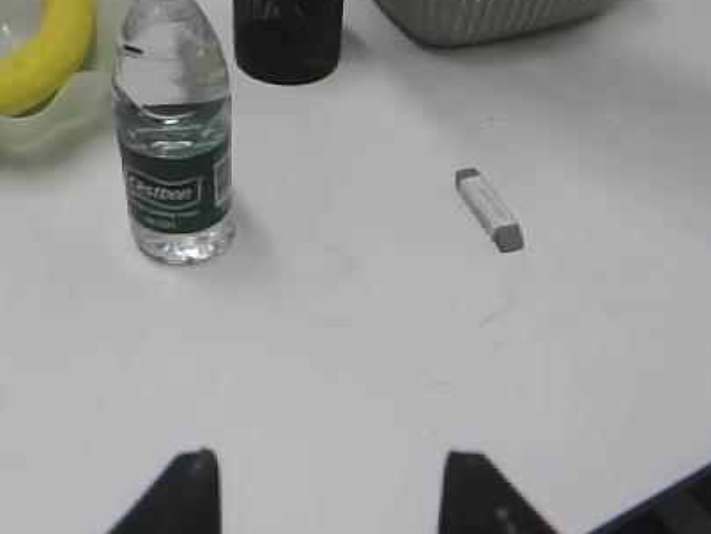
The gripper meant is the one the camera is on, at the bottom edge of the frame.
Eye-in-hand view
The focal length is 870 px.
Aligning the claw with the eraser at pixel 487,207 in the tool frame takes 10.1 cm right and 7.3 cm down.
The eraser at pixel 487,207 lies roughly 41.9 cm from the fingertips.
